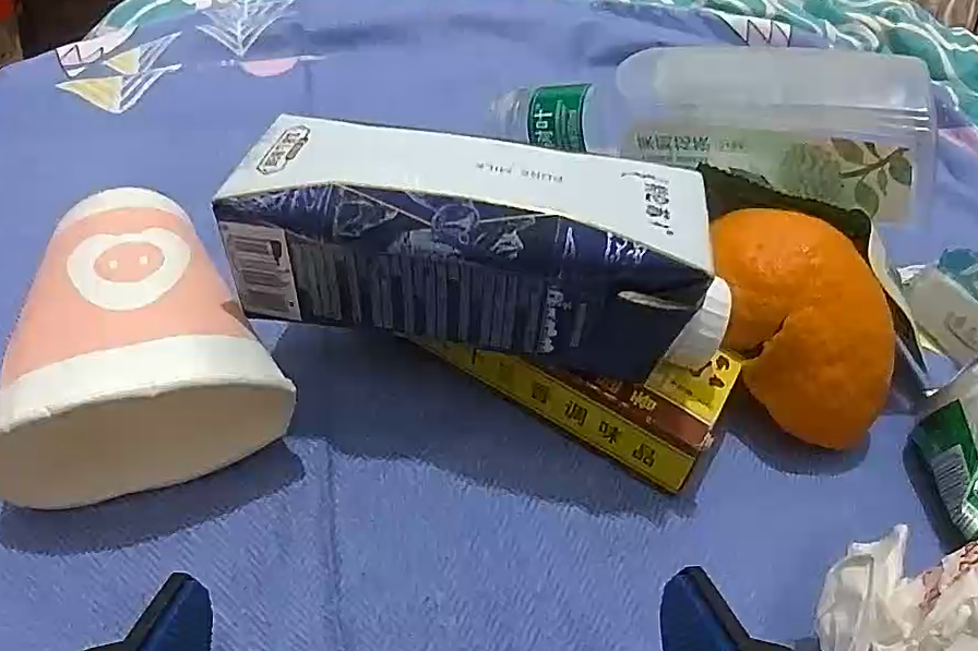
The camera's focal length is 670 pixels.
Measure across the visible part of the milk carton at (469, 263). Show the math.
Physical span ≈ 5.5 cm
Edges: (457, 344), (488, 138)
Apparent span = √((488 - 457)² + (344 - 138)²) = 208 px
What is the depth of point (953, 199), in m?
0.371
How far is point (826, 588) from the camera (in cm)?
14.3
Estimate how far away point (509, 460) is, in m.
0.192
